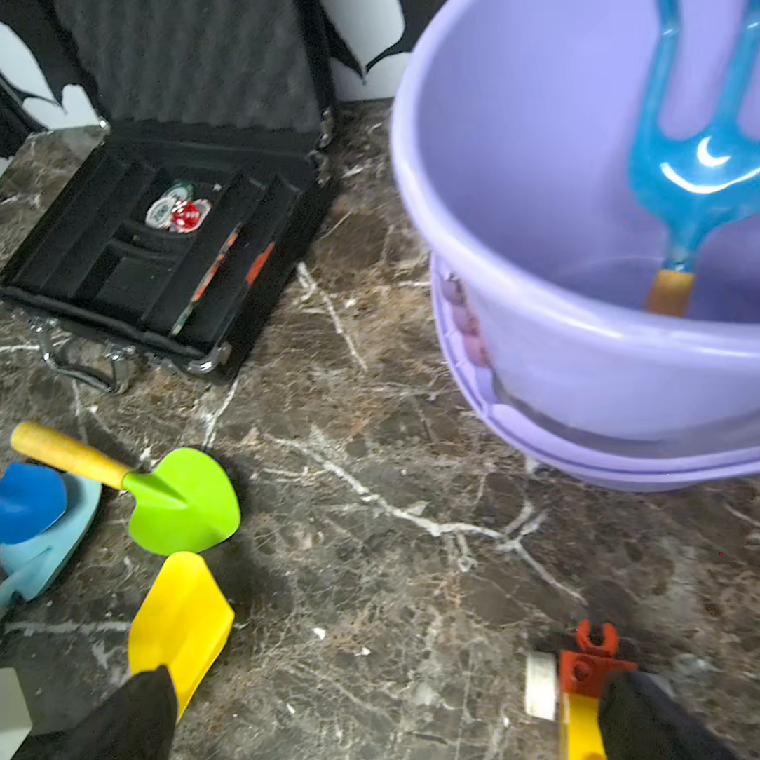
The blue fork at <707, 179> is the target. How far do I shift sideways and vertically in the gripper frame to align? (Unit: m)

Right by 0.145 metres; up by 0.084 metres

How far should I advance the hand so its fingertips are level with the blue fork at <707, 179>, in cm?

17.4 centimetres

